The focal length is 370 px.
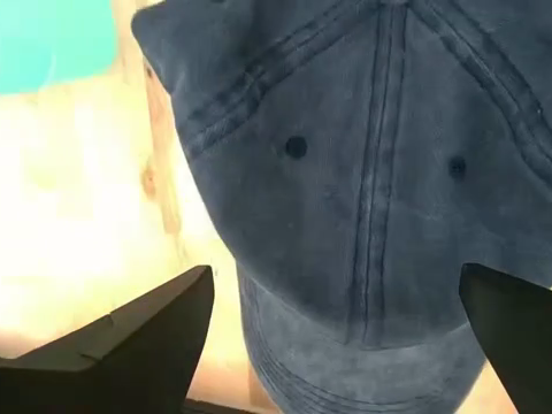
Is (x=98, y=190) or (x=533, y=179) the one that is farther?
(x=98, y=190)

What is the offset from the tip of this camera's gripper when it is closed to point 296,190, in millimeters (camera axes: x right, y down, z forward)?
(-10, -26, 21)

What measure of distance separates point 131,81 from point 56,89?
46 mm

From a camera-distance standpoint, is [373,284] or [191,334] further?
[373,284]

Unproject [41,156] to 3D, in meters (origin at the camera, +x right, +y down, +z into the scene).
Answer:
(-0.134, -0.029, 0.220)

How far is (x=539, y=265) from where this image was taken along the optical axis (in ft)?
0.373

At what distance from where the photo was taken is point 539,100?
0.355 ft

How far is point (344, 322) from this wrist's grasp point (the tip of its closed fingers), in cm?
2.7

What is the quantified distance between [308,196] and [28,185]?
19.0 centimetres

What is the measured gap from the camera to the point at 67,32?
0.618 feet

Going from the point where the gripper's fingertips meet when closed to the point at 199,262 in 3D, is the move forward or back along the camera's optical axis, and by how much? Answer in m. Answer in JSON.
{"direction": "forward", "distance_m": 0.107}

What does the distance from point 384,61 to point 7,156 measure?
8.74 inches

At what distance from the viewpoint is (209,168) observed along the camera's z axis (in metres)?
0.129

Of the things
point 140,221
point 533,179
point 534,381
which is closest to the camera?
point 534,381

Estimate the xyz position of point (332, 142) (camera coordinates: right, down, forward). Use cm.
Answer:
(2.0, -2.2, 12.7)

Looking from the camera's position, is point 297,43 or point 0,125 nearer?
point 297,43

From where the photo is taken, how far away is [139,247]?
22.4 cm

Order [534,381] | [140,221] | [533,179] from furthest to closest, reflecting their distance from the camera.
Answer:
1. [140,221]
2. [533,179]
3. [534,381]

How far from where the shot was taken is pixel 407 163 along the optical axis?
0.124 metres

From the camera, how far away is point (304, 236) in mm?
129

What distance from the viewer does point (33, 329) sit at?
0.280m

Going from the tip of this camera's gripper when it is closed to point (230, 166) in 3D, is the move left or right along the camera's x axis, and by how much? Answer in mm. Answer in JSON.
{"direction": "left", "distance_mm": 32}

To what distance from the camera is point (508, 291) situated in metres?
0.081

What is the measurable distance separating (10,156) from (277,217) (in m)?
0.187

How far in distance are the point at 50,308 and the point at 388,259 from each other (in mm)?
246

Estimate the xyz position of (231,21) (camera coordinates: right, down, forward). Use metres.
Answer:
(-0.014, -0.060, 0.122)

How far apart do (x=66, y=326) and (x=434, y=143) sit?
0.269m
